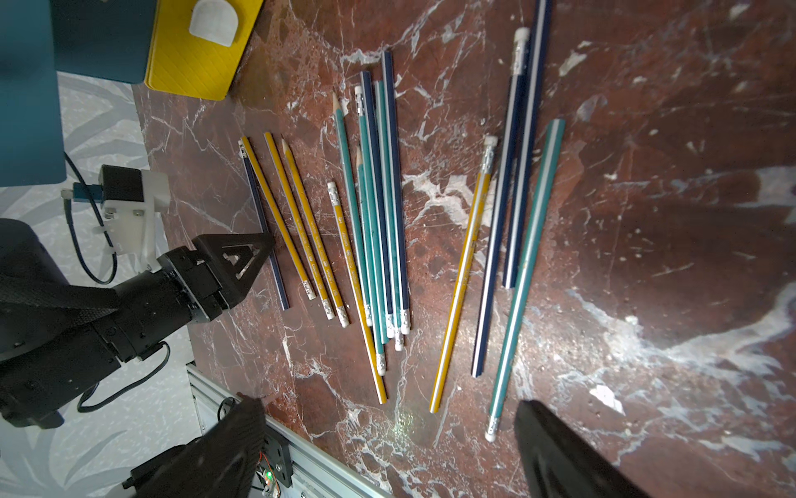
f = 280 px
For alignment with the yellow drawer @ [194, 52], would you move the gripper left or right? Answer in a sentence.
For alignment with the yellow drawer @ [194, 52], the direction of travel is left.

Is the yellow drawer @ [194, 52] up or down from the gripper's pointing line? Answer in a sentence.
In gripper coordinates, the vertical direction toward the yellow drawer @ [194, 52] is up.

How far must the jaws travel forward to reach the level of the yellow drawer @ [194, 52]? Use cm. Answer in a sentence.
Along where the gripper points, the separation between its tips and the yellow drawer @ [194, 52] is 24.9 centimeters.

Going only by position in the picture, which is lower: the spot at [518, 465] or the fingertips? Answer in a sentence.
The spot at [518, 465] is lower in the picture.

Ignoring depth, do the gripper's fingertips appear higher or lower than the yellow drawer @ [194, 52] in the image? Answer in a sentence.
The gripper's fingertips are lower in the image.

